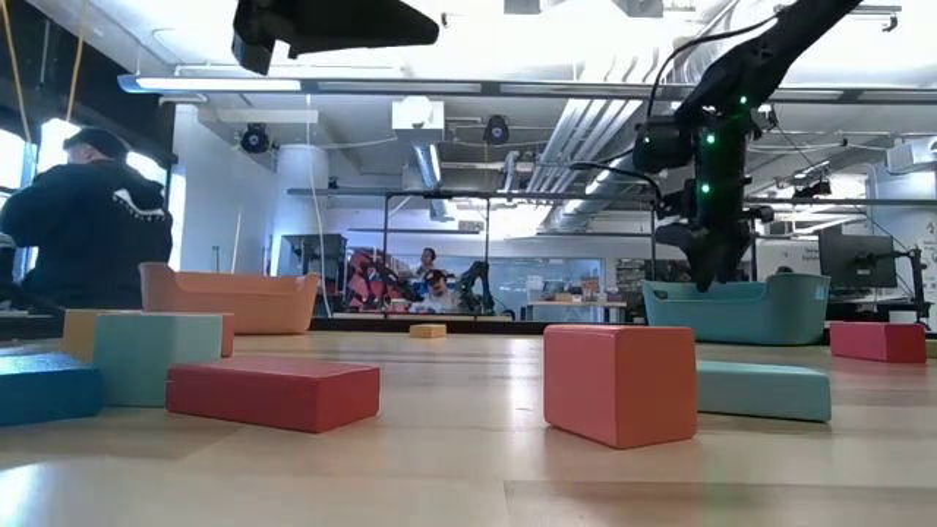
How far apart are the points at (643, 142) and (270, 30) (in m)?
0.508
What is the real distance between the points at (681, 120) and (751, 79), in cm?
8.6
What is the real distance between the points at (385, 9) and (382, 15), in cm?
0.4
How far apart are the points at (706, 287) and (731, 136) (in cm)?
18.9
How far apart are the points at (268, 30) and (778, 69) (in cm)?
55.0
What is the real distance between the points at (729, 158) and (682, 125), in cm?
7.4
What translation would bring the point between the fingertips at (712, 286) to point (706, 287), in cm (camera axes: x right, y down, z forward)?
-1.8, 0.1, -2.1
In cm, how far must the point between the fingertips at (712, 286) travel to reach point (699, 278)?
3.4
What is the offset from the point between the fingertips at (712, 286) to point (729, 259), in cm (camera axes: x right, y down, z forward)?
2.0, -3.5, -0.6
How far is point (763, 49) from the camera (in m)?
0.531
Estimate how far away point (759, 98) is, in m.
0.566
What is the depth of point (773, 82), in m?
0.555
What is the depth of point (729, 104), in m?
0.557
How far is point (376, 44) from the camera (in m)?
0.253
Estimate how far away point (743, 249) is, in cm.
61.6
